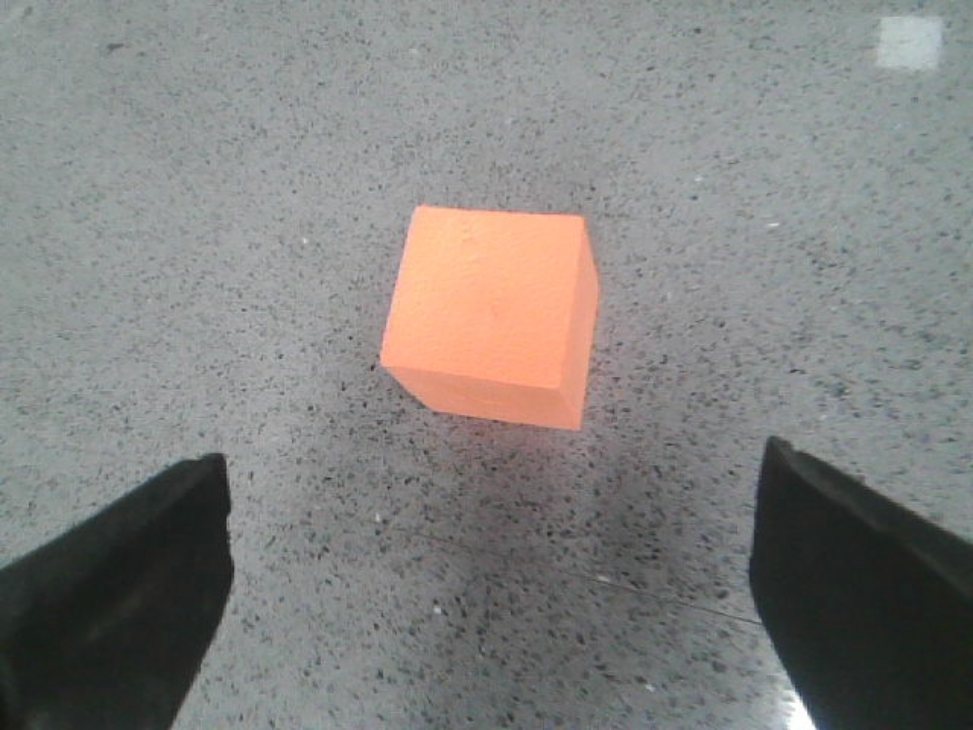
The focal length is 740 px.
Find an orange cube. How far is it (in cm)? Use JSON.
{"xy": [494, 300], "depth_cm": 24.0}
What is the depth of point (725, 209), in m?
0.301
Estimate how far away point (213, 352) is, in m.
0.329
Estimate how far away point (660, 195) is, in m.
0.310
